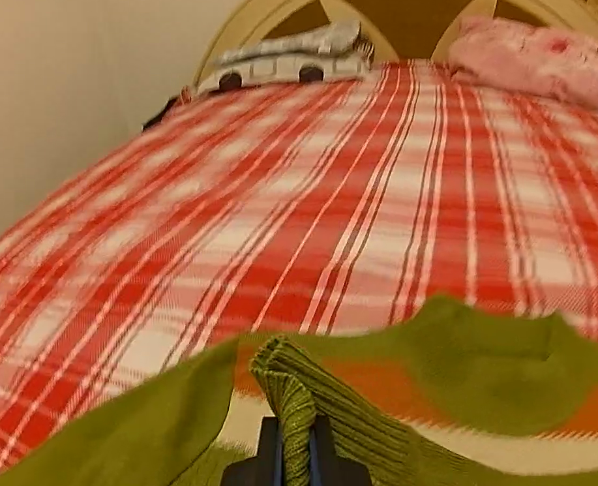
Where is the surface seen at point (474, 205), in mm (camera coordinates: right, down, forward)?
(198, -50, 426)

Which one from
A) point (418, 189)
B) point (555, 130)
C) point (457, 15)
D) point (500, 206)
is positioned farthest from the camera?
point (457, 15)

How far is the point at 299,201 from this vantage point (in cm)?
48.1

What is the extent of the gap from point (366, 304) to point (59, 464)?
263 mm

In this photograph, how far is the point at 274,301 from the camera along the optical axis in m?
0.329

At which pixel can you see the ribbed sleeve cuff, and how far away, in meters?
(293, 398), 0.107 meters

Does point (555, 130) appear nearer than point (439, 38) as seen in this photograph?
Yes

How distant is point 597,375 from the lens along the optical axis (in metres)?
0.207

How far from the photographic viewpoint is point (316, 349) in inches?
10.54

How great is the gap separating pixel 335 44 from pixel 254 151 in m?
0.733

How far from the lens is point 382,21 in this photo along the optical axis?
1.326m

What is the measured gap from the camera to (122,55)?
1.754 m

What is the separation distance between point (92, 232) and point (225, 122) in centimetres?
48.8

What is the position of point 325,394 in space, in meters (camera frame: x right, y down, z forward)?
(0.008, 0.046, 0.116)

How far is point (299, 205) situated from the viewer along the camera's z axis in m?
0.473

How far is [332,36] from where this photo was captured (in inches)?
47.54

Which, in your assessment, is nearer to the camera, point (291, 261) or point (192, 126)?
point (291, 261)

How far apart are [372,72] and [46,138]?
1.357 metres
